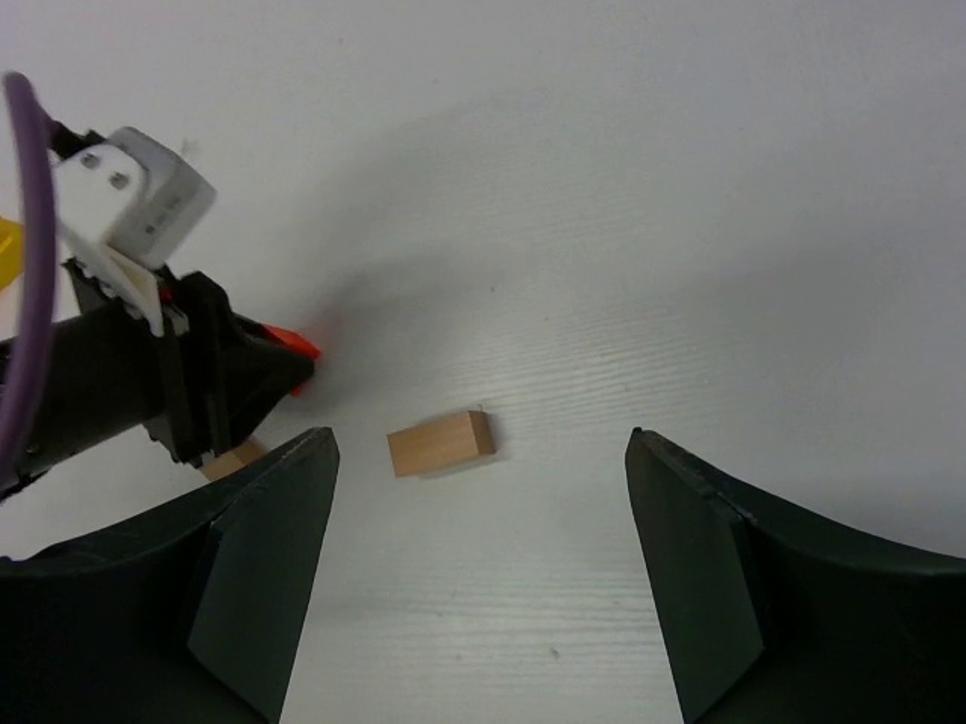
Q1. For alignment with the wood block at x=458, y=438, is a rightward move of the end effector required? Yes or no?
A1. No

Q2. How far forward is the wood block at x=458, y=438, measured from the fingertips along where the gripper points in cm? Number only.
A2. 8.8

